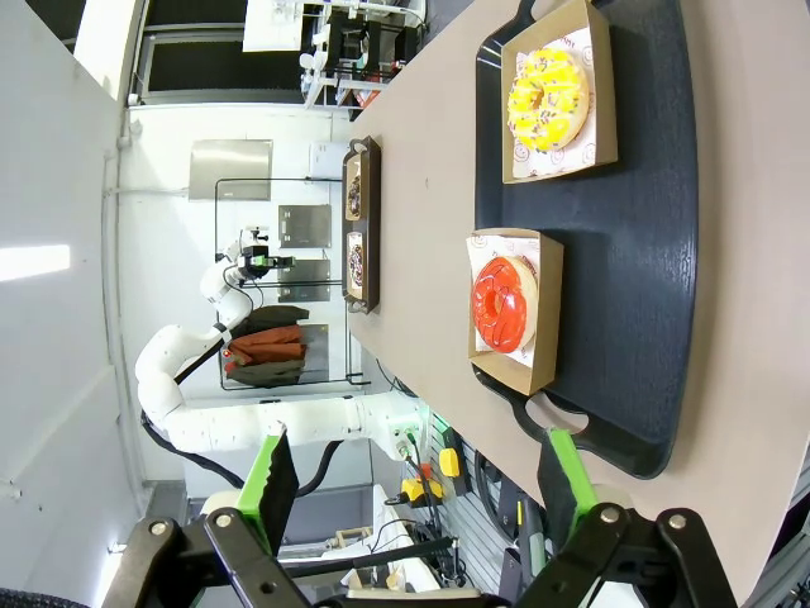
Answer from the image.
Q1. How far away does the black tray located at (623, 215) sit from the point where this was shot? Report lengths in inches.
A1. approx. 12.6 in

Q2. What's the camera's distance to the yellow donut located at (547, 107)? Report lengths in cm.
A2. approx. 34.7 cm

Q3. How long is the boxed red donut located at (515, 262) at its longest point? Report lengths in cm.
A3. approx. 15.1 cm

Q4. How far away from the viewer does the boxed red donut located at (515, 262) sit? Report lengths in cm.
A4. approx. 41.6 cm

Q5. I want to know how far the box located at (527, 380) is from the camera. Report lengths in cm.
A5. approx. 41.1 cm

